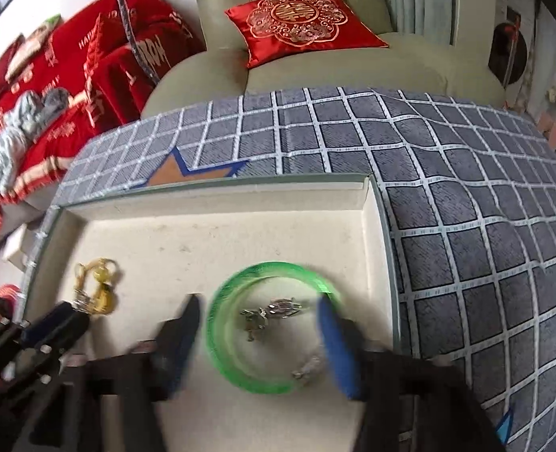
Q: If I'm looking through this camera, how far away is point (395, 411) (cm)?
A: 4.5 cm
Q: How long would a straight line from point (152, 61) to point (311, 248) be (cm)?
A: 93.5 cm
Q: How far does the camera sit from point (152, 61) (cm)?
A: 66.8 cm
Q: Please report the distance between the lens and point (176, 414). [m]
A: 0.106 m
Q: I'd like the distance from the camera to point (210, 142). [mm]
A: 235 mm
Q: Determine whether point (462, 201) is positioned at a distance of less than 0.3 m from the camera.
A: Yes
